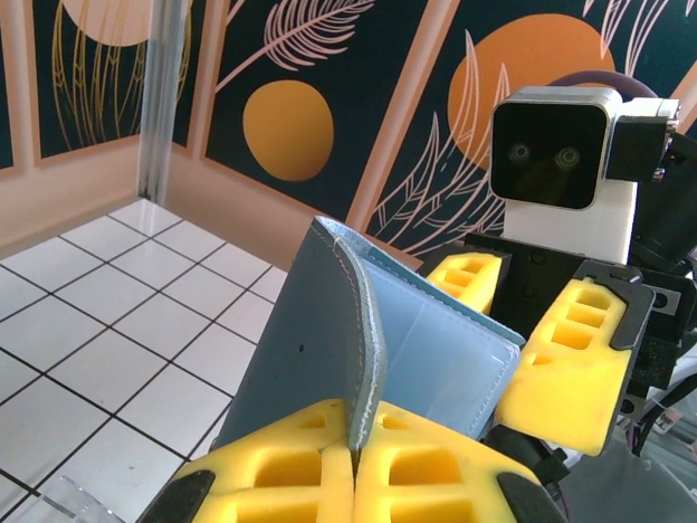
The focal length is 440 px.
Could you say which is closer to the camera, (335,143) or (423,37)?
(423,37)

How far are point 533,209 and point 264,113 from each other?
0.68 meters

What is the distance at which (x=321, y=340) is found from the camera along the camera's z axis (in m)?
0.11

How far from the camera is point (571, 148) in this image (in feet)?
0.54

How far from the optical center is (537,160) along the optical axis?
0.570 feet

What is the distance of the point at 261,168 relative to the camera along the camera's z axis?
0.83m

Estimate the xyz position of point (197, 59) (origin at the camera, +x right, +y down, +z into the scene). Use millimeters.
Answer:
(-270, -360, 781)

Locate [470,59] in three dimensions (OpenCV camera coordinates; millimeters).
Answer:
(178, -293, 641)

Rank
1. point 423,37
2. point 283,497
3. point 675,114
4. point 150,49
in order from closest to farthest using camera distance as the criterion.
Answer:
1. point 283,497
2. point 675,114
3. point 423,37
4. point 150,49

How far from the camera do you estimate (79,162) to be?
0.73 meters

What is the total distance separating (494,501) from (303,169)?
30.70 inches

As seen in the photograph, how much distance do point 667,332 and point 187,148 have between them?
0.86m

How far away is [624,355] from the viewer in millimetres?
124

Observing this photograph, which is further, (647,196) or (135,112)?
(135,112)

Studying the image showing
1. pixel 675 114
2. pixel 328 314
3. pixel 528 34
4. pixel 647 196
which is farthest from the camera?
pixel 528 34

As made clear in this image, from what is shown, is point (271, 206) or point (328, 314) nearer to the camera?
point (328, 314)

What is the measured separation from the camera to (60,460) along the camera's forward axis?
44.2cm

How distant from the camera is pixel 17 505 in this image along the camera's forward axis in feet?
1.32

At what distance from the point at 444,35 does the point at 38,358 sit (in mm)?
688

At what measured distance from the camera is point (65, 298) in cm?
60.7

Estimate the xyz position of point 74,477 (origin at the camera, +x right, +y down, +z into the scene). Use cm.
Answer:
(-27.4, 21.6, 43.4)

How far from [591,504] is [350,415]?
73.2cm

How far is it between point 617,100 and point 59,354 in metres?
0.61
